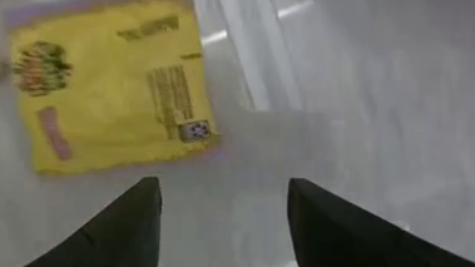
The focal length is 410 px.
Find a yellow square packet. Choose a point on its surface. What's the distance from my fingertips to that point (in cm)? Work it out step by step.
Where the fingertips would meet: pixel (224, 195), depth: about 10.9 cm
Yellow square packet: pixel (112, 75), depth: about 16.6 cm
Forward = object depth - fingertip depth = 16.6 - 10.9 = 5.7 cm
Right of the fingertips: about -4.0 cm
Down from the fingertips: about -3.9 cm
Distance = sqrt(forward^2 + right^2 + down^2) = sqrt(5.7^2 + (-4.0)^2 + (-3.9)^2) = 8.0 cm
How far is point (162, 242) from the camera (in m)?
0.179
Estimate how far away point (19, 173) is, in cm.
17.7
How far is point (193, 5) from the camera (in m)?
0.170
